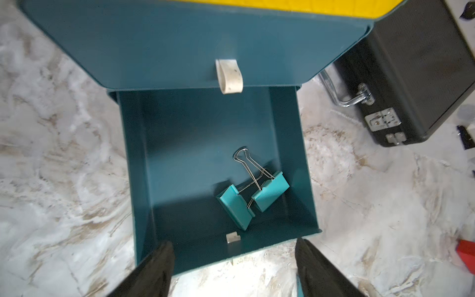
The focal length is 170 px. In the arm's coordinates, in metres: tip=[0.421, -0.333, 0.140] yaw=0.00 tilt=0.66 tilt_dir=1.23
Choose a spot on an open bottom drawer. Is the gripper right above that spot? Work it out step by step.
Open bottom drawer: at (192, 140)
Where the gripper would land: (210, 211)
Offset right in the image ≈ -0.025 m
Offset up in the image ≈ 0.085 m
Image right, in the arm's axes = (cos(yaw), sin(yaw)) = (cos(0.00), sin(0.00)) = (1.000, 0.000)
Image up, in the arm's axes = (-sin(yaw), cos(yaw)) = (0.000, 1.000)
Move = offset right * image right + offset up * image up = -0.025 * (1.000, 0.000) + 0.085 * (0.000, 1.000) = (-0.025, 0.085) m
New position = tip + move = (0.421, -0.333) + (-0.025, 0.085) = (0.396, -0.248) m
Distance to move = sqrt((-0.025)^2 + 0.085^2) = 0.089 m
Lined up (within 0.02 m)? 0.089 >= 0.02, so no
